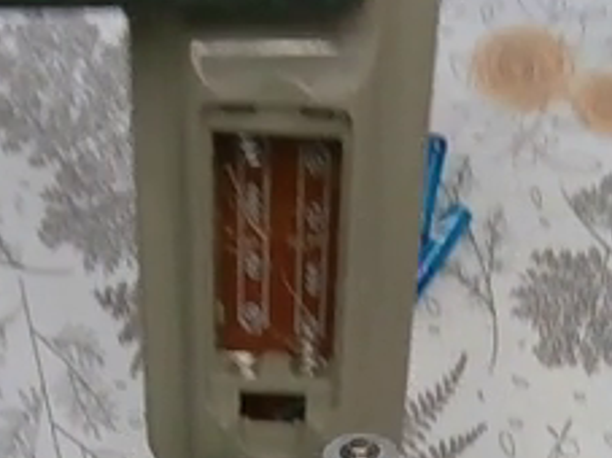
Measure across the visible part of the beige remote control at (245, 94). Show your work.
Actual size ~ 4.6 cm
Opposite edges: (133, 85), (426, 111)
Apparent size = sqrt((426 - 133)**2 + (111 - 85)**2) = 294 px
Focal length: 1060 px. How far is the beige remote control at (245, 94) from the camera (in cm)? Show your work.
Distance = focal length * actual size / apparent size = 1060 * 4.6 / 294 = 16.6 cm
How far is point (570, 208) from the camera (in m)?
0.398
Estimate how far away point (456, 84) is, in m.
0.424
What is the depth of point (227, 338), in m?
0.188
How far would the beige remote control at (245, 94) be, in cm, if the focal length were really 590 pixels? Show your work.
Distance = focal length * actual size / apparent size = 590 * 4.6 / 294 = 9.2 cm
